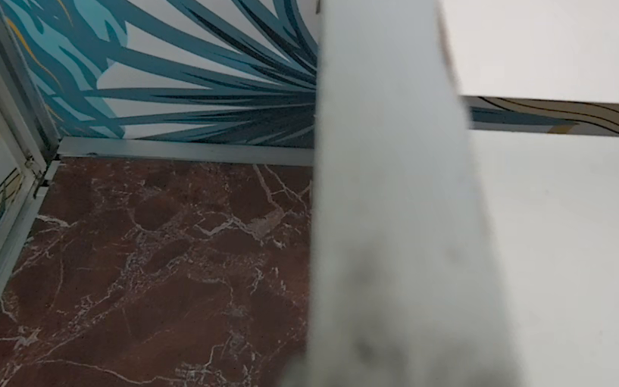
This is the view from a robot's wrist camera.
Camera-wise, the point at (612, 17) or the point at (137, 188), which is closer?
point at (612, 17)
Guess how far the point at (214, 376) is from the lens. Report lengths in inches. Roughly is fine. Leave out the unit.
15
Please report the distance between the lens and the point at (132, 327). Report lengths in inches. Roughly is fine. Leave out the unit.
16
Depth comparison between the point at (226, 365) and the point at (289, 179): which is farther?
point at (289, 179)
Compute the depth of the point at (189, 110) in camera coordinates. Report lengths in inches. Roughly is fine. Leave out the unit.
20
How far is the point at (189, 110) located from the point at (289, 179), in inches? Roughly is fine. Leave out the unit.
5
